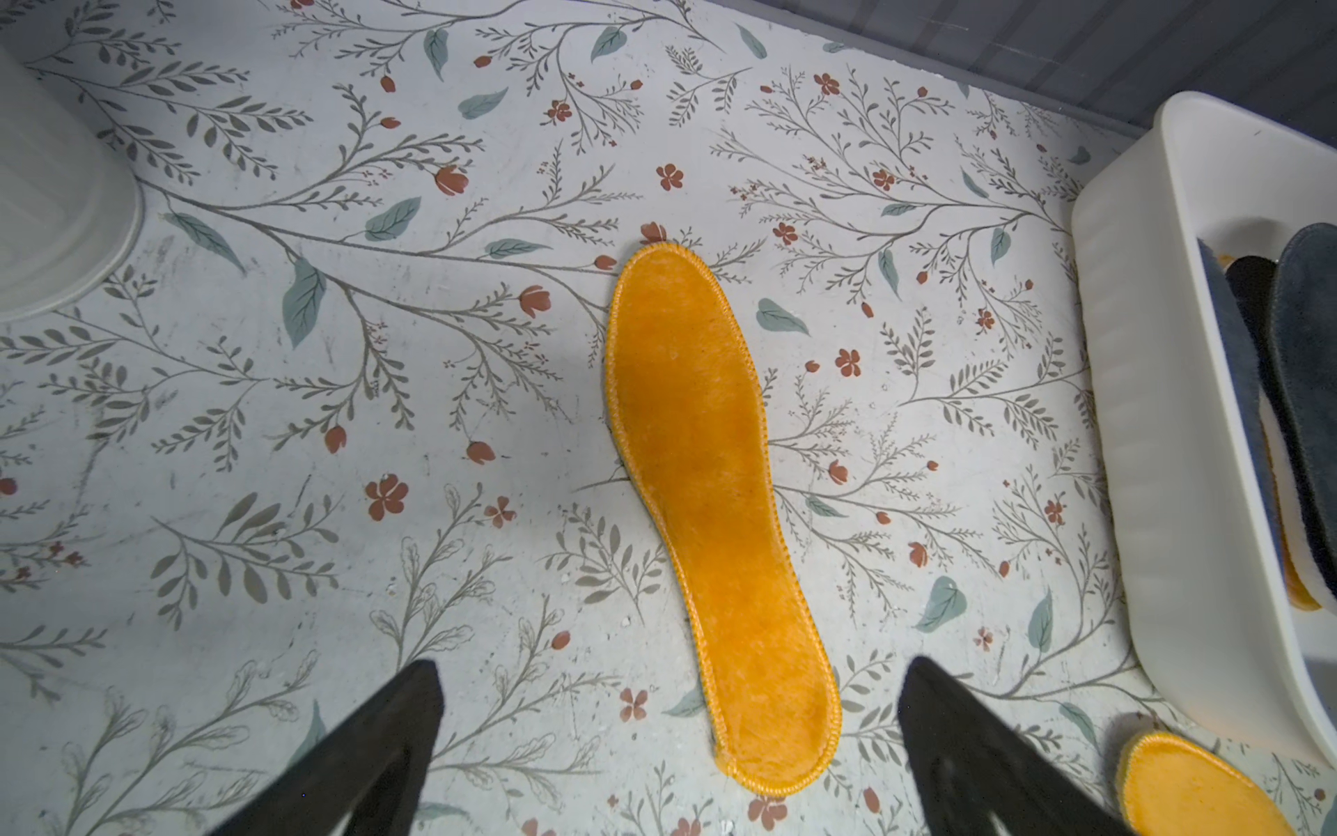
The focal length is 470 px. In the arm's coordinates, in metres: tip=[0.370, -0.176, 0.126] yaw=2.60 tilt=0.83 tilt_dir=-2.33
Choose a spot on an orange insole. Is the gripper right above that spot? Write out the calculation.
Orange insole: at (679, 375)
Where the gripper would land: (606, 636)
Offset right in the picture: about 0.030 m
Offset up in the picture: about 0.111 m
Picture right, in the arm's axes = (cos(yaw), sin(yaw)) = (cos(2.60), sin(2.60)) = (-0.857, 0.516)
Picture up, in the arm's axes = (-sin(yaw), cos(yaw)) = (-0.516, -0.857)
Move = offset right * picture right + offset up * picture up = 0.030 * (-0.857, 0.516) + 0.111 * (-0.516, -0.857) = (-0.083, -0.080) m
New position = tip + move = (0.370, -0.176) + (-0.083, -0.080) = (0.287, -0.256) m
Length of the move = sqrt((-0.083)^2 + (-0.080)^2) = 0.115 m
Lined up (within 0.02 m)? 0.115 >= 0.02, so no
